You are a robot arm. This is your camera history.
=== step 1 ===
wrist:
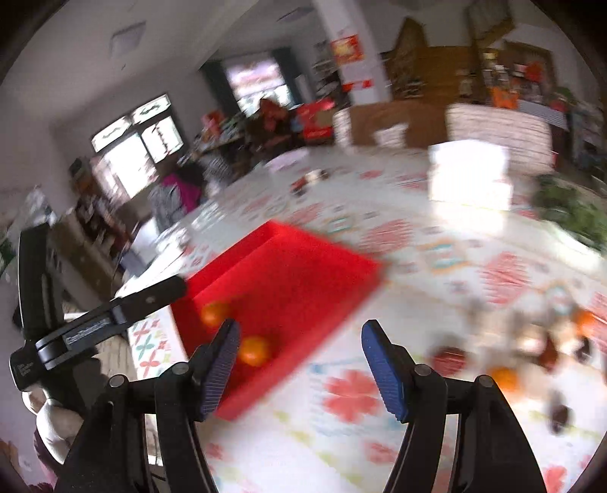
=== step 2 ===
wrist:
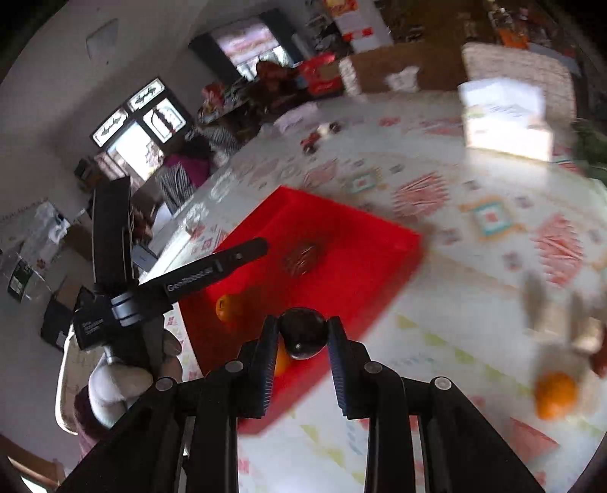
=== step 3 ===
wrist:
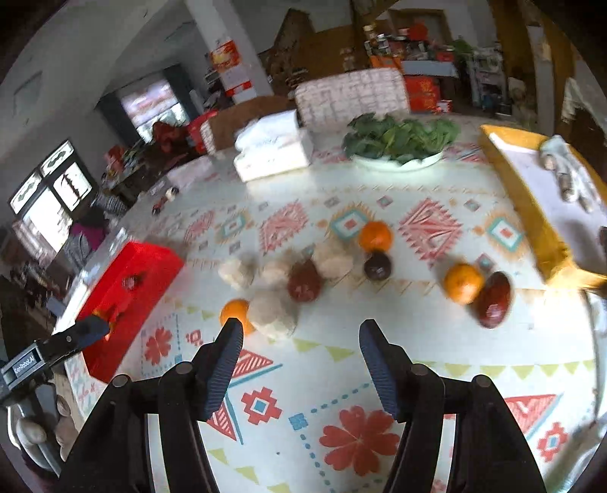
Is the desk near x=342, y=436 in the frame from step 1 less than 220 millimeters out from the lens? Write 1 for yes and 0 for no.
1

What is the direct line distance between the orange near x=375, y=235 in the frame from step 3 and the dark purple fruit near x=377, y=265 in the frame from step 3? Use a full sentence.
The orange near x=375, y=235 in the frame from step 3 and the dark purple fruit near x=377, y=265 in the frame from step 3 are 31 millimeters apart.

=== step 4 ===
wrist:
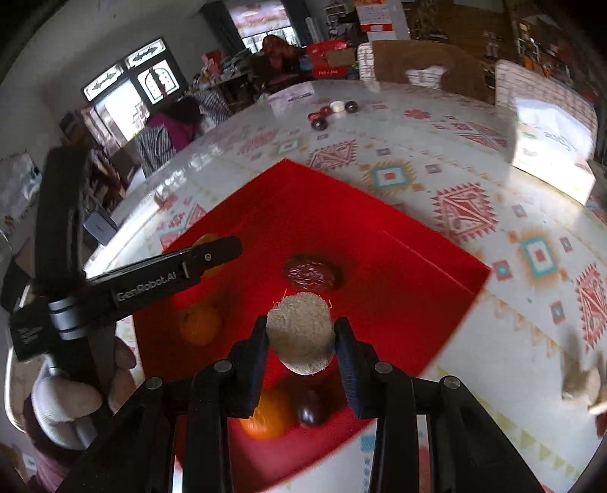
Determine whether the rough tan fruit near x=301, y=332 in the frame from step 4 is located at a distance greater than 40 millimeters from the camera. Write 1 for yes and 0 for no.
1

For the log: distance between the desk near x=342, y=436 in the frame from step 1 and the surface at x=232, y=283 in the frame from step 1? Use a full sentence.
The straight-line distance between the desk near x=342, y=436 in the frame from step 1 and the surface at x=232, y=283 in the frame from step 1 is 271 millimeters.

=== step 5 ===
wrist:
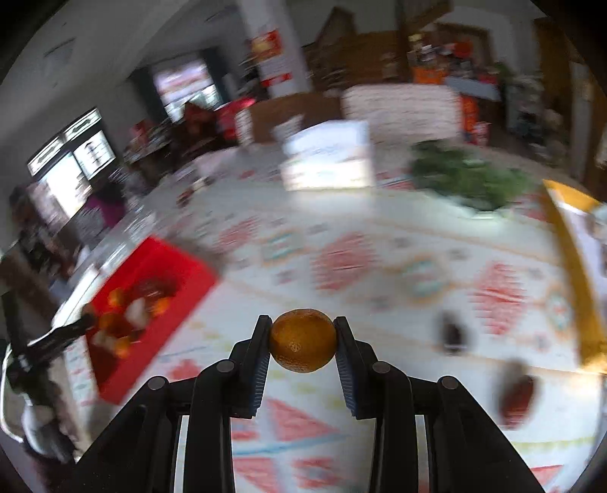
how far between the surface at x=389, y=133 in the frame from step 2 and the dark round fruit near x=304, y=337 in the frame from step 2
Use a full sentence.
The surface at x=389, y=133 in the frame from step 2 and the dark round fruit near x=304, y=337 in the frame from step 2 are 400 millimeters apart.

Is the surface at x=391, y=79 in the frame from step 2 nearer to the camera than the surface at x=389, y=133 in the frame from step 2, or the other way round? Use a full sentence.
Of the two, the surface at x=389, y=133 in the frame from step 2 and the surface at x=391, y=79 in the frame from step 2, the one nearest the camera is the surface at x=389, y=133 in the frame from step 2.

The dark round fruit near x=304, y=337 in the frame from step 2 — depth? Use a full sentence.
The depth of the dark round fruit near x=304, y=337 in the frame from step 2 is 106 millimeters.

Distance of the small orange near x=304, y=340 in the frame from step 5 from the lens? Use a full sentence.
The image puts the small orange near x=304, y=340 in the frame from step 5 at a depth of 96 millimeters.

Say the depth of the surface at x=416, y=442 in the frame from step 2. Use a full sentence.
The range from the camera to the surface at x=416, y=442 in the frame from step 2 is 111 millimeters.

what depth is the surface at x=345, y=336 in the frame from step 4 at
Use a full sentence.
Looking through the camera, the surface at x=345, y=336 in the frame from step 4 is about 96 millimeters away.

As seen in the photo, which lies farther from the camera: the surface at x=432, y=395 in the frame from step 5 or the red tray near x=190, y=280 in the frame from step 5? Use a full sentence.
Seen from the camera, of the surface at x=432, y=395 in the frame from step 5 and the red tray near x=190, y=280 in the frame from step 5 the further one is the red tray near x=190, y=280 in the frame from step 5.

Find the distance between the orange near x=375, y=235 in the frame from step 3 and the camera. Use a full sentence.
The distance between the camera and the orange near x=375, y=235 in the frame from step 3 comes out to 201 millimeters.

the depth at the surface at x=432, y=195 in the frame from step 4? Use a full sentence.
The range from the camera to the surface at x=432, y=195 in the frame from step 4 is 199 millimeters.

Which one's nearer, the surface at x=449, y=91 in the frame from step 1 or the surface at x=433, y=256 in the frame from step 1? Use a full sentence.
Out of the surface at x=449, y=91 in the frame from step 1 and the surface at x=433, y=256 in the frame from step 1, closest to the camera is the surface at x=433, y=256 in the frame from step 1.

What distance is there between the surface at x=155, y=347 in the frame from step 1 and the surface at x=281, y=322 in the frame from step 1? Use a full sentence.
The vector from the surface at x=155, y=347 in the frame from step 1 to the surface at x=281, y=322 in the frame from step 1 has a length of 221 millimeters.

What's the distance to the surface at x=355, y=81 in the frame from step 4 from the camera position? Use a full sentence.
From the look of it, the surface at x=355, y=81 in the frame from step 4 is 523 millimeters from the camera.

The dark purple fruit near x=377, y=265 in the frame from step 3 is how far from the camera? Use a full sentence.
The distance from the camera to the dark purple fruit near x=377, y=265 in the frame from step 3 is 186 millimeters.

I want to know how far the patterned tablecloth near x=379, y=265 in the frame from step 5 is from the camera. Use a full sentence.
The depth of the patterned tablecloth near x=379, y=265 in the frame from step 5 is 243 millimeters.

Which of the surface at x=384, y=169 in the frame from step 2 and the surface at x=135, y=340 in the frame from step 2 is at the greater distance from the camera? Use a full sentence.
For the surface at x=384, y=169 in the frame from step 2 versus the surface at x=135, y=340 in the frame from step 2, the deeper object is the surface at x=384, y=169 in the frame from step 2.

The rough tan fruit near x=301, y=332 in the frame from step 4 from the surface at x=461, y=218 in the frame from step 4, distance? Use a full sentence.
Going straight from the rough tan fruit near x=301, y=332 in the frame from step 4 to the surface at x=461, y=218 in the frame from step 4 covers 180 millimeters.

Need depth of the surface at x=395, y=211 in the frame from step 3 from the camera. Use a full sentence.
The surface at x=395, y=211 in the frame from step 3 sits 249 millimeters from the camera.

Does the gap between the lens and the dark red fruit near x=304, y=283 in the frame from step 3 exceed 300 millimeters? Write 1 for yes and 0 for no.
0

